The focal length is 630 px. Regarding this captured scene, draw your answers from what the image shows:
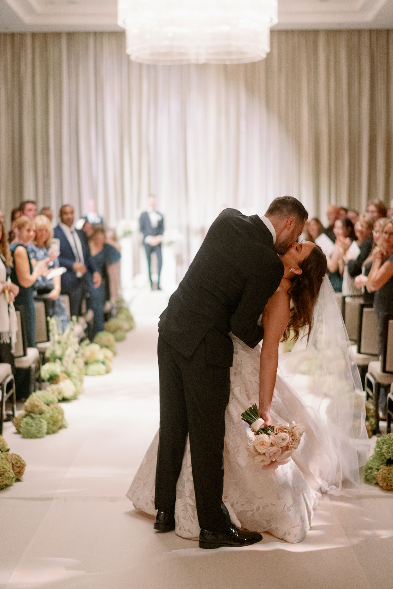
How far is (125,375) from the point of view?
6.30 m

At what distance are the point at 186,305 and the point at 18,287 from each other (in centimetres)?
245

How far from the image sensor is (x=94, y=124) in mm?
13031

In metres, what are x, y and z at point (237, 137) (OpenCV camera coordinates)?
(0.87, -3.31, 13.18)

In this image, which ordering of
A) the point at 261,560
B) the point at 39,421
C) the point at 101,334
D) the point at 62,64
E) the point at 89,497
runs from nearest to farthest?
the point at 261,560
the point at 89,497
the point at 39,421
the point at 101,334
the point at 62,64

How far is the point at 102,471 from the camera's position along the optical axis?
3.76m

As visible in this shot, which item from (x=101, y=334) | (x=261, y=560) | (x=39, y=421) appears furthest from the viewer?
(x=101, y=334)

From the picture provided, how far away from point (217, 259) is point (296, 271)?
0.50 meters

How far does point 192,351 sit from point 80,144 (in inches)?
439

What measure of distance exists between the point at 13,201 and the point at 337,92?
7067mm

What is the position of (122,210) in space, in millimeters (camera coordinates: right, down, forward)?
(-1574, -1792, 13312)

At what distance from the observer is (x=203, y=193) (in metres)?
13.4

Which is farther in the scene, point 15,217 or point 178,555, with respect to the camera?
point 15,217

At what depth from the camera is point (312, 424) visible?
319cm

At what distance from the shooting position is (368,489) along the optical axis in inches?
135

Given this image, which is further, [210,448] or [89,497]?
[89,497]

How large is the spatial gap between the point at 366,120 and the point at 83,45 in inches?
236

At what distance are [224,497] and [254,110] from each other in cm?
1130

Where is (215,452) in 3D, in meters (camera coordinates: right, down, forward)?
(0.08, 0.69, 2.75)

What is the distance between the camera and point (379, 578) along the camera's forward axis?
252cm

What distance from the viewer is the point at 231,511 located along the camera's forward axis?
2865 mm

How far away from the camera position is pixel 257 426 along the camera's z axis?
2.70 meters
